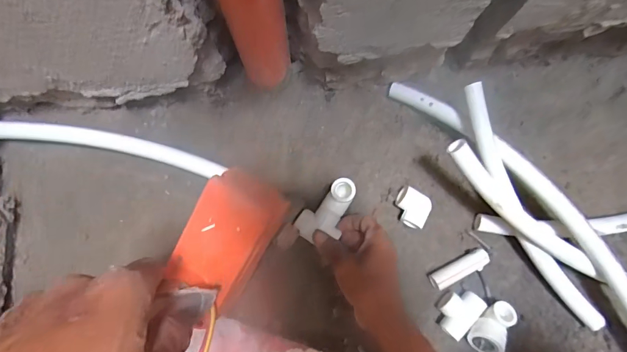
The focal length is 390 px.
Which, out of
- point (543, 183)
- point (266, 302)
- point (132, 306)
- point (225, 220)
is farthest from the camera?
point (266, 302)

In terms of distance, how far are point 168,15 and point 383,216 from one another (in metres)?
0.323

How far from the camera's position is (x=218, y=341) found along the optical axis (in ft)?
1.523

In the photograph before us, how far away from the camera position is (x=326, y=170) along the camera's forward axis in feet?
1.634

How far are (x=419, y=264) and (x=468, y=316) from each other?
0.078 metres

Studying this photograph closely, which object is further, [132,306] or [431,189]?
[431,189]

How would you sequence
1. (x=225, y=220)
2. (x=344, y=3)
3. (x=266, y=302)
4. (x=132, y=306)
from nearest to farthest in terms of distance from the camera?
1. (x=132, y=306)
2. (x=225, y=220)
3. (x=344, y=3)
4. (x=266, y=302)

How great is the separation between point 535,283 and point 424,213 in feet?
0.526

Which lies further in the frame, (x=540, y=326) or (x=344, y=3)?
(x=540, y=326)

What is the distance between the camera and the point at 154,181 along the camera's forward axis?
511 mm

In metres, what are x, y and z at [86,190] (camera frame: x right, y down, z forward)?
(-0.295, 0.019, 0.513)

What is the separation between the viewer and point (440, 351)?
1.485 feet

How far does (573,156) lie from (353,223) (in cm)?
30.2

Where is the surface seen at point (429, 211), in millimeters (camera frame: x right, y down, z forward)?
(138, 43, 473)

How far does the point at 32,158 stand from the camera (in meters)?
0.511

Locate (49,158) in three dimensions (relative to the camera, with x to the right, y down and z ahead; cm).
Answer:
(-34.5, -2.3, 51.4)

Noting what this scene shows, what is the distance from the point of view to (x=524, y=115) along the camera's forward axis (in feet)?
1.701

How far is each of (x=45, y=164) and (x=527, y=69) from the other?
0.638 metres

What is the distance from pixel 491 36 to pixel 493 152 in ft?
0.408

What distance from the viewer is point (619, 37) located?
1.514ft

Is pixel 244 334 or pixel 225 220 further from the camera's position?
pixel 244 334

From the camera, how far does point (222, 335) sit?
0.465 metres

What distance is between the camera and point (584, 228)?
0.429 m
